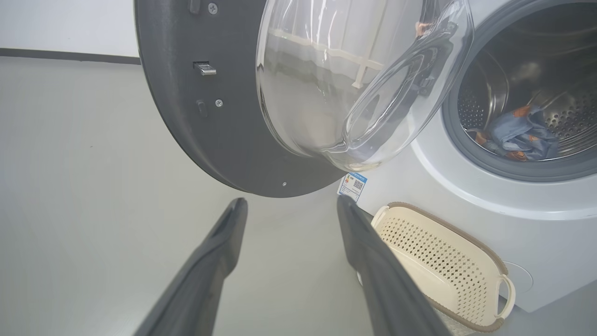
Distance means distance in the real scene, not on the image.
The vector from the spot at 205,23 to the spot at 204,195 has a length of 56.4cm.
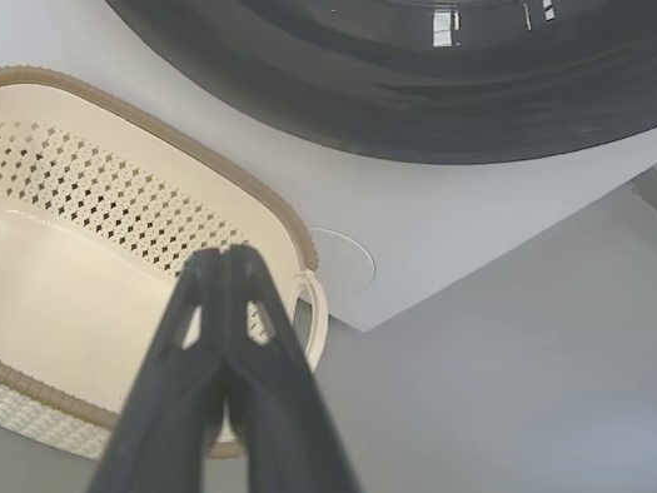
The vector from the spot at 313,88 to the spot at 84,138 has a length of 20.0cm.
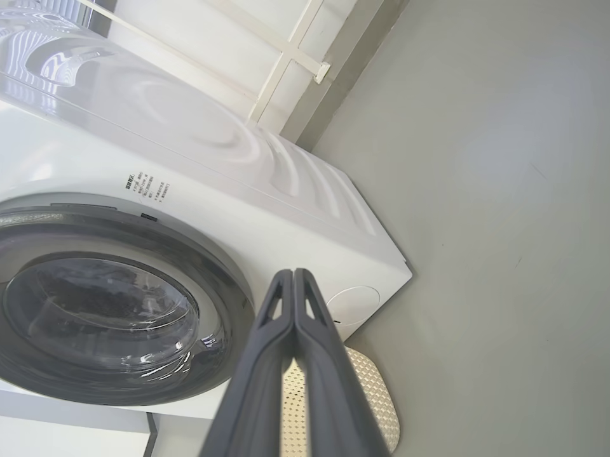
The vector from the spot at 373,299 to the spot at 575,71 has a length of 44.3cm.
